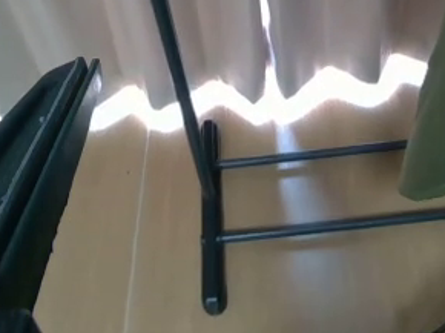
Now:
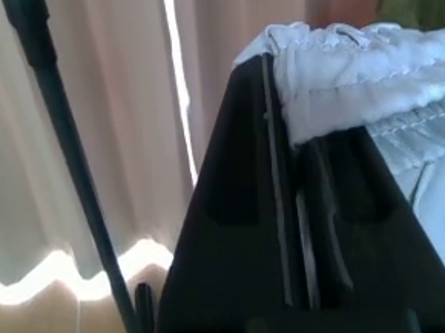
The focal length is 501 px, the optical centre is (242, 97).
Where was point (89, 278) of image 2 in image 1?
[160, 108]
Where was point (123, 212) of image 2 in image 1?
[194, 48]
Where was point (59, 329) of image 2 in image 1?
[130, 155]
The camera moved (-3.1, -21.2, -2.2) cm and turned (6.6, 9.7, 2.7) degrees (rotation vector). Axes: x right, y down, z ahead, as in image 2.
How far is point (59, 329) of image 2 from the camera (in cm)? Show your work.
Same point in image 1: (130, 155)
Lens distortion: small
Corrected for the turn = (130, 155) rotated by (-6.6, -9.7, -2.7) degrees = (37, 227)
Shift in y = 227 − 329 = -102 px
Pixels from centre = 227 − 97 = 130 px
Depth = (focal length × move down − pixels from centre × move ahead) / shift = (501 × (-21.2) − 130 × (-2.2)) / (-102) = (-10621.2 − (-286)) / (-102) = -10335.2 / (-102) = 101.3 cm
